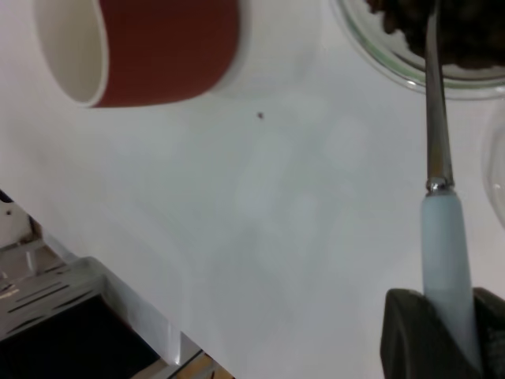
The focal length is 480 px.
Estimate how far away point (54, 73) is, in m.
0.271
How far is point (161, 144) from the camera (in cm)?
38.1
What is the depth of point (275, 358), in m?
0.365
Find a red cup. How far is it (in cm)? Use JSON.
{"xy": [114, 53], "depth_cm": 22.6}
